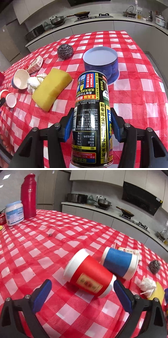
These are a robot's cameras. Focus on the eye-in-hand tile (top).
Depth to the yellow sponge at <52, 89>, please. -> Roughly 161 mm from the viewpoint.
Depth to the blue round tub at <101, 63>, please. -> Roughly 128 mm from the viewpoint.
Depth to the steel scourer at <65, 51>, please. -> Roughly 233 mm from the viewpoint.
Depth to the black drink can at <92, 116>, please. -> Roughly 78 mm from the viewpoint.
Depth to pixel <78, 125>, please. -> Roughly 76 mm from the viewpoint.
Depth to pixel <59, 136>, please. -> Roughly 61 mm from the viewpoint.
